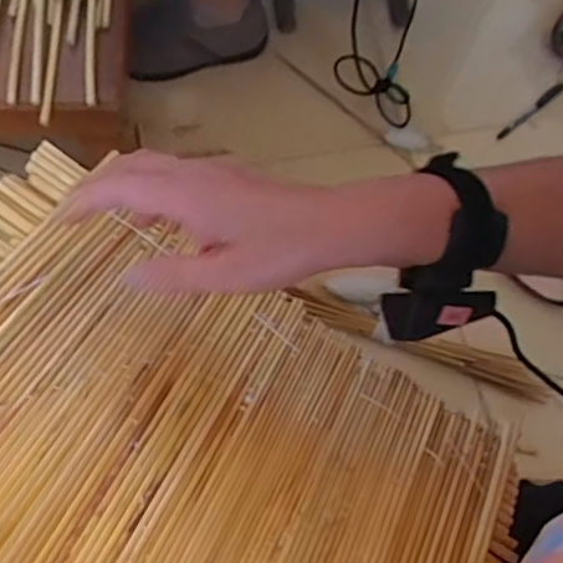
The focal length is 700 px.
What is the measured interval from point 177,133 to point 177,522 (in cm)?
73.7

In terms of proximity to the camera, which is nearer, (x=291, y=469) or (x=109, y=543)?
(x=109, y=543)

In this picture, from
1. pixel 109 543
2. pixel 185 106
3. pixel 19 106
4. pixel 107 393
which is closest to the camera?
pixel 109 543

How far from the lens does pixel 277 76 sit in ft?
3.438

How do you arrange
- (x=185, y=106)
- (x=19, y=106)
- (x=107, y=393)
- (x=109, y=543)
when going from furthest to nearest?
(x=185, y=106) > (x=19, y=106) > (x=107, y=393) > (x=109, y=543)

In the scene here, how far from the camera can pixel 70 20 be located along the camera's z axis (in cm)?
76.3

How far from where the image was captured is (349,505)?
42.6cm

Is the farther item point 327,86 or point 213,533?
point 327,86

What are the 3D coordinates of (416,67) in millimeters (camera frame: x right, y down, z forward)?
(253, -398, 1353)

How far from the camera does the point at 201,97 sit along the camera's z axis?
3.317 feet

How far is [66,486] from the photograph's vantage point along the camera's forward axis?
0.350m

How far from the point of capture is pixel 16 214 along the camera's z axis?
1.418 feet

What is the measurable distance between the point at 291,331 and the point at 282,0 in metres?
0.758

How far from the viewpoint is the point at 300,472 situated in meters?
0.420

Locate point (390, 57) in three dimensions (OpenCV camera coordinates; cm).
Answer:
(19.6, -40.1, 130.3)

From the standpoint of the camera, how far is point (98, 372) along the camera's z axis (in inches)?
15.47

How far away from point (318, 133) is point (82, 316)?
69.0cm

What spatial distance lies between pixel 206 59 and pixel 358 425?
72.0 cm

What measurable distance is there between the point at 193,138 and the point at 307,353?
2.038 ft

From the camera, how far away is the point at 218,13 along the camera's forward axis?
0.979 meters

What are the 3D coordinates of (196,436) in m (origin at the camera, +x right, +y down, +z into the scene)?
(-0.050, 0.091, 0.402)

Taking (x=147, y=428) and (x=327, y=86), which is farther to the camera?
(x=327, y=86)

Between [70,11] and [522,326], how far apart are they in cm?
66.0
